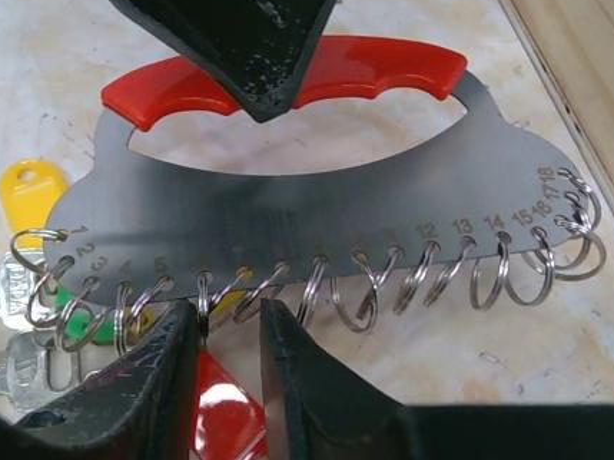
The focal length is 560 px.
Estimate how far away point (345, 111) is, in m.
0.235
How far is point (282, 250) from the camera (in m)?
0.145
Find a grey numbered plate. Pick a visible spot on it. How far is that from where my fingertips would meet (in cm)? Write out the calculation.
Where the fingertips would meet: pixel (232, 311), depth ≈ 14.9 cm
Grey numbered plate: pixel (480, 179), depth ≈ 15.8 cm
Ahead = object depth - fingertip depth = 15.8 - 14.9 = 0.9 cm
Right of the fingertips ≈ 7.0 cm
Down from the fingertips ≈ -3.6 cm
Total distance = √(ahead² + right² + down²) = √(0.9² + 7.0² + (-3.6)²) = 7.9 cm
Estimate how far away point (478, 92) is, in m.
0.175
